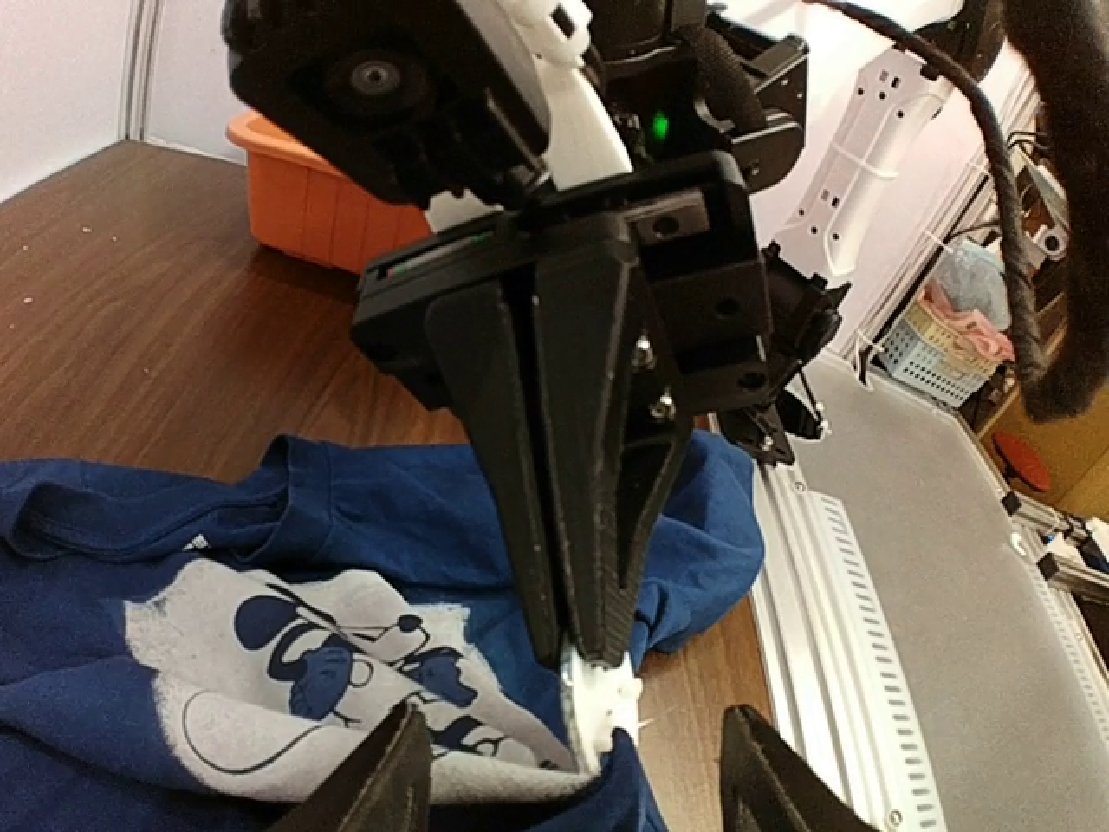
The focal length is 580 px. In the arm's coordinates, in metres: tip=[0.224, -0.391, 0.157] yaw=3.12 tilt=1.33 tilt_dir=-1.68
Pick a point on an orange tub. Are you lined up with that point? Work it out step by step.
Orange tub: at (309, 212)
Going straight down, the gripper lands at: (575, 736)
Gap right in the image ≈ -0.183 m
Gap up in the image ≈ 0.369 m
Image right, in the arm's axes = (cos(yaw), sin(yaw)) = (cos(3.12), sin(3.12)) = (-1.000, 0.022)
Image up, in the arm's axes = (-sin(yaw), cos(yaw)) = (-0.022, -1.000)
Move = gap right · image right + gap up · image up = -0.183 · (-1.000, 0.022) + 0.369 · (-0.022, -1.000) = (0.175, -0.373) m
Goal = tip + move = (0.224, -0.391) + (0.175, -0.373) = (0.399, -0.764) m
Distance to move = √(0.175² + (-0.373)²) = 0.412 m
Lined up (within 0.02 m)? 0.412 ≥ 0.02, so no
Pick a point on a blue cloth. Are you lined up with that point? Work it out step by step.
Blue cloth: at (97, 538)
Going straight down, the gripper lands at: (575, 736)
Gap right in the image ≈ -0.173 m
Gap up in the image ≈ 0.080 m
Image right, in the arm's axes = (cos(yaw), sin(yaw)) = (cos(3.12), sin(3.12)) = (-1.000, 0.022)
Image up, in the arm's axes = (-sin(yaw), cos(yaw)) = (-0.022, -1.000)
Move = gap right · image right + gap up · image up = -0.173 · (-1.000, 0.022) + 0.080 · (-0.022, -1.000) = (0.171, -0.084) m
Goal = tip + move = (0.224, -0.391) + (0.171, -0.084) = (0.395, -0.475) m
Distance to move = √(0.171² + (-0.084)²) = 0.191 m
Lined up (within 0.02 m)? 0.191 ≥ 0.02, so no
